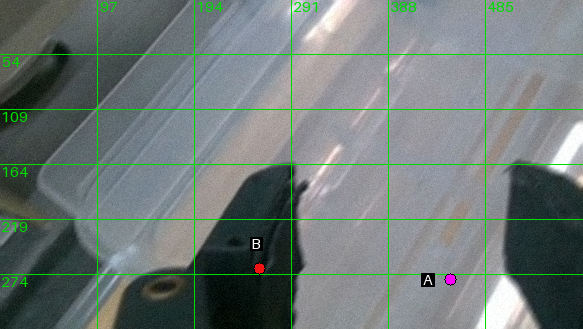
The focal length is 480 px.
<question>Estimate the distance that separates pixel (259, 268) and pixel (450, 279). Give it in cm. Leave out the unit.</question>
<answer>27.6</answer>
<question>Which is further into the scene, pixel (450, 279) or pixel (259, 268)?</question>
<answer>pixel (450, 279)</answer>
